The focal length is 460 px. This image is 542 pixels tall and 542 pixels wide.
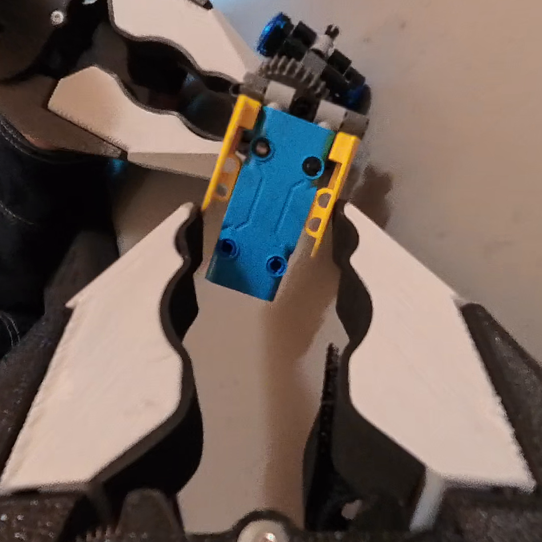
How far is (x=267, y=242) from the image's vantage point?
139 mm

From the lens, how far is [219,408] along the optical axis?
20.3cm

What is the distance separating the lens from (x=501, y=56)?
13.0 centimetres

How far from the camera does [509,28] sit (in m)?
0.130

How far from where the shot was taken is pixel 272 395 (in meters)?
0.178

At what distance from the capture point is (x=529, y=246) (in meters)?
0.116

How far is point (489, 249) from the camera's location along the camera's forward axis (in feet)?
0.405

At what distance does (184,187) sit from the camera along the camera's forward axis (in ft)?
0.878
